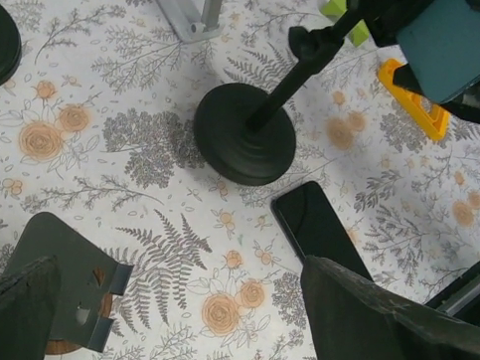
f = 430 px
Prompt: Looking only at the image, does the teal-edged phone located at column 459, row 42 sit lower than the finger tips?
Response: No

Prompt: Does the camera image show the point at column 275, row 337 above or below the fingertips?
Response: Below

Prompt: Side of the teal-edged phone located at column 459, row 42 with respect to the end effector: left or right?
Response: Right

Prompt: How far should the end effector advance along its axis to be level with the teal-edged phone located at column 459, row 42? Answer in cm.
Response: Approx. 17.2 centimeters

